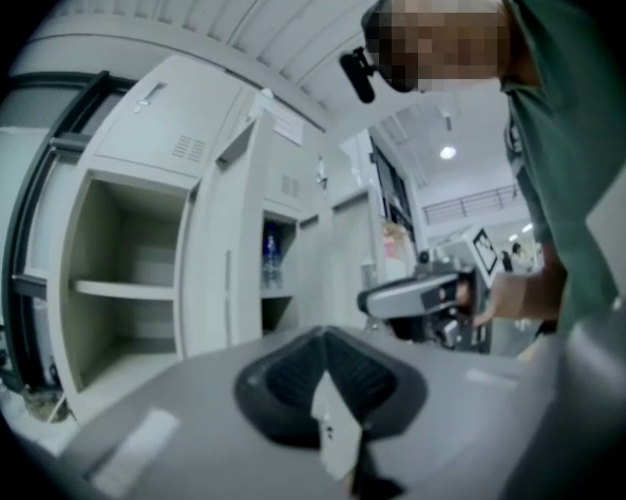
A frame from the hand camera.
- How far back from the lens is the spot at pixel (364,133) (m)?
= 2.39
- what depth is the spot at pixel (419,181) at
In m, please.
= 5.40
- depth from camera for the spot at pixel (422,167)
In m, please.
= 4.74
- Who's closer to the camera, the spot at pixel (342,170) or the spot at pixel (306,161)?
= spot at pixel (306,161)
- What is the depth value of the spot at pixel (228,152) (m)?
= 0.19
